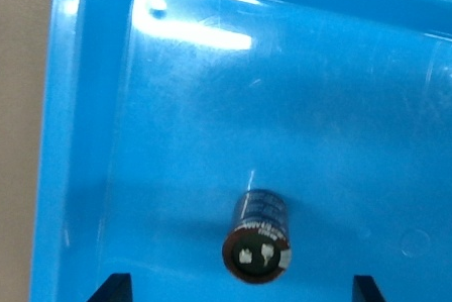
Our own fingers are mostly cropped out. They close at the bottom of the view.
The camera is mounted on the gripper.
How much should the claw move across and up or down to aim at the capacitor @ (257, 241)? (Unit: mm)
Move 7 mm to the right and 22 mm up to align with the capacitor @ (257, 241).
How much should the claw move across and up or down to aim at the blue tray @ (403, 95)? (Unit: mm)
Move 80 mm to the right and 87 mm up to align with the blue tray @ (403, 95).
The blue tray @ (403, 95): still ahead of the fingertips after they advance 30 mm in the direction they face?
yep
